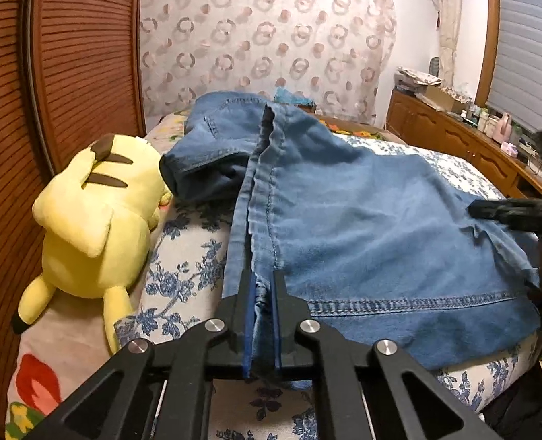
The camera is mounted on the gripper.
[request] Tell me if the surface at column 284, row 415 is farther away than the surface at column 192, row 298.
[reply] no
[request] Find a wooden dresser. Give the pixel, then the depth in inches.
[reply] column 466, row 140, 47.6 inches
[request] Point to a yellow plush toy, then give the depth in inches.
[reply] column 96, row 221, 12.4 inches
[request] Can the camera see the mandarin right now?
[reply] no
